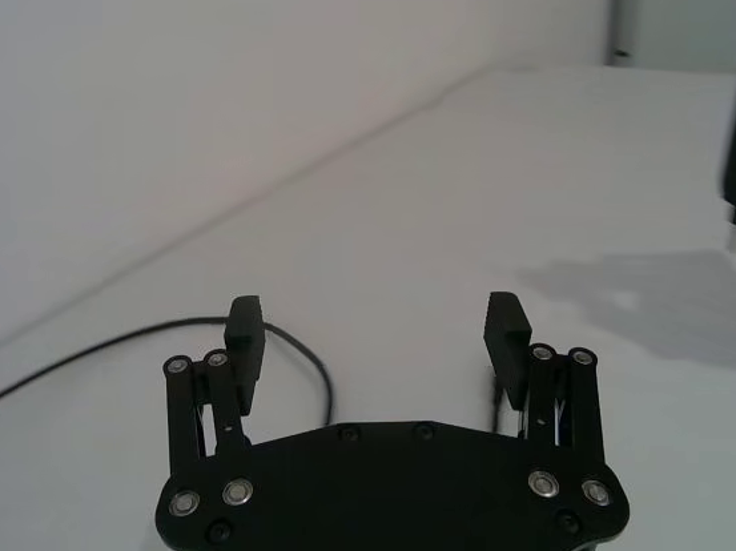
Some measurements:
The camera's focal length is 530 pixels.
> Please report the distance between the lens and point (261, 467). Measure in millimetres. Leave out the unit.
107
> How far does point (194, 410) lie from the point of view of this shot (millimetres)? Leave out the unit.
136
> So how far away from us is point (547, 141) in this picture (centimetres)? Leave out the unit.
51.2
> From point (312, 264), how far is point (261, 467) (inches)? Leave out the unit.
12.8
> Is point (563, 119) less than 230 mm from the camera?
No.
